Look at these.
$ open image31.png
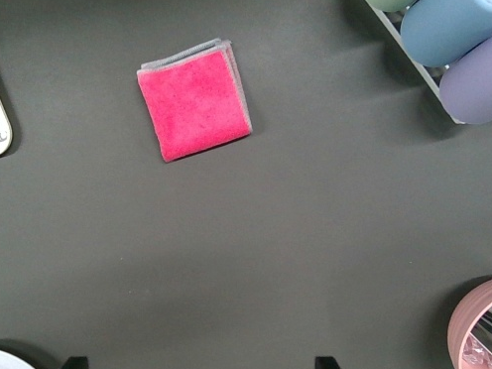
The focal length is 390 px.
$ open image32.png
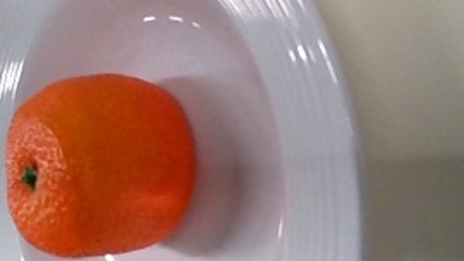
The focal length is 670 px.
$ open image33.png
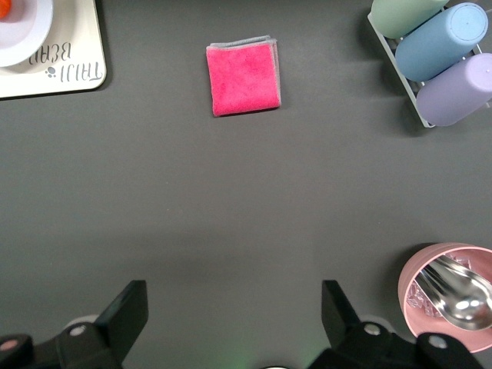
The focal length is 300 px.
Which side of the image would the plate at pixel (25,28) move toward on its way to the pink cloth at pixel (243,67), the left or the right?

right

